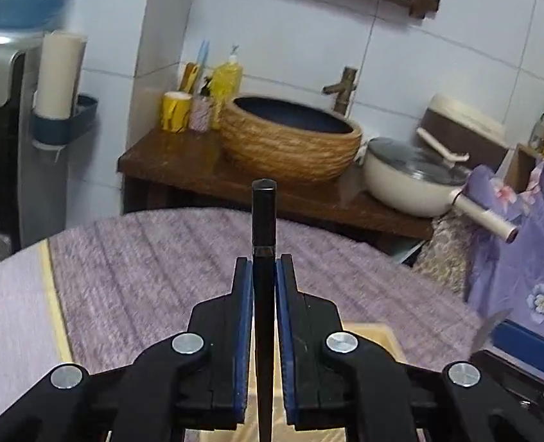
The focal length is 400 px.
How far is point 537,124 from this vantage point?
1.20 metres

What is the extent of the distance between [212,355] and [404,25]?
1288 mm

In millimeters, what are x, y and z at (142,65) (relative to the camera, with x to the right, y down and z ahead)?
(-312, -368, 856)

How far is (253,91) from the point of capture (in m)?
1.22

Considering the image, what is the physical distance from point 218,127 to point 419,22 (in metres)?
0.74

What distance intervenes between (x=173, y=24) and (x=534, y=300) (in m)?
1.32

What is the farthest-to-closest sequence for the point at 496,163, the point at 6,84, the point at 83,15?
the point at 496,163
the point at 83,15
the point at 6,84

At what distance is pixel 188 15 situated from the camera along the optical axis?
1105 millimetres

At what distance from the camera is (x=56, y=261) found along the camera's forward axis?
0.49 m

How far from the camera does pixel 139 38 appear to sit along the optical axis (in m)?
0.79

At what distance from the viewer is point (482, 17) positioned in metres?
1.07

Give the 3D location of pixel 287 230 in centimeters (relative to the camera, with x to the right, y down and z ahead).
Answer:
(2.9, 1.8, 74.5)

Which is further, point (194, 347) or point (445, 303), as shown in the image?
point (445, 303)

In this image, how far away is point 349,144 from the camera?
0.92 meters

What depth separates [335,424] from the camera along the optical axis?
0.235 ft

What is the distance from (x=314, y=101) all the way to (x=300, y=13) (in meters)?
0.29

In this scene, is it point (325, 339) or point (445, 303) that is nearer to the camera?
point (325, 339)

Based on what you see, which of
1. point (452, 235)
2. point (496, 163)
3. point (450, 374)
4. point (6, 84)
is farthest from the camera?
point (496, 163)

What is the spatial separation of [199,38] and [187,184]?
22.11 inches

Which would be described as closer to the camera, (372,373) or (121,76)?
(372,373)

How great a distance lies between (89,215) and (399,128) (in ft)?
3.32

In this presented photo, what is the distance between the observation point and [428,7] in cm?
103.2

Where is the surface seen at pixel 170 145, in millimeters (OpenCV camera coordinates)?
(-268, -194, 1001)
